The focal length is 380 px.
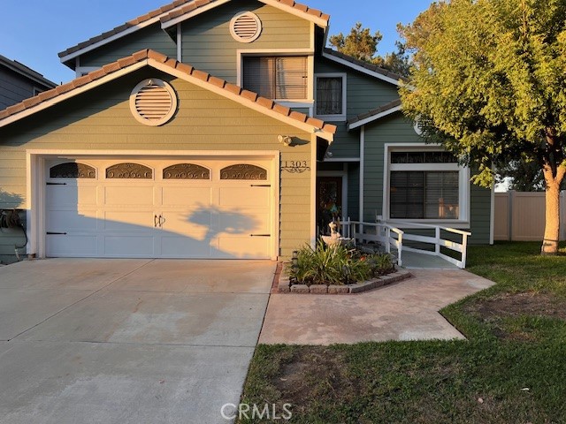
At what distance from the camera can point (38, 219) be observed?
8.28 m

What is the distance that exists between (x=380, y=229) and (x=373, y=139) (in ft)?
8.99

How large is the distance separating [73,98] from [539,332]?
29.0 ft

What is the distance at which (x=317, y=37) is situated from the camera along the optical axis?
10.4m

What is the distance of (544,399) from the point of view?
287 cm

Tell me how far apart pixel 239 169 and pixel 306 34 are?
435 centimetres

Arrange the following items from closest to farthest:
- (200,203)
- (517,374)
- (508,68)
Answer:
(517,374), (508,68), (200,203)

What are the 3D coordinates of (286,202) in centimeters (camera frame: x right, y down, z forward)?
(7, -20, 806)

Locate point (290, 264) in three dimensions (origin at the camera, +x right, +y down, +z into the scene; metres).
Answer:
(0.14, 0.96, 6.98)

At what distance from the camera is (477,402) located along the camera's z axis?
2.87 metres

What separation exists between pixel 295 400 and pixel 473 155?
822 cm

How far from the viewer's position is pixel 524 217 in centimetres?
1320

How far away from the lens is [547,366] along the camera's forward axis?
134 inches

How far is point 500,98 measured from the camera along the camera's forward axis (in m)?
7.42

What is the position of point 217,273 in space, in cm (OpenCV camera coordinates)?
(-124, 116, 722)

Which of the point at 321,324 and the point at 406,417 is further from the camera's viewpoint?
the point at 321,324

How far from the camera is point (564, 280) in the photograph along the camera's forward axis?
260 inches

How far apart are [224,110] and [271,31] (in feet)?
11.7

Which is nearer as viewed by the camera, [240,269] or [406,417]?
[406,417]

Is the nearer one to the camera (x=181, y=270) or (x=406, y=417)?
(x=406, y=417)

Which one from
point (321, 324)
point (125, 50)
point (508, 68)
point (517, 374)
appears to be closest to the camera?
point (517, 374)

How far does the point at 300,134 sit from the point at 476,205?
21.2 ft

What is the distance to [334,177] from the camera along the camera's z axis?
12406 millimetres
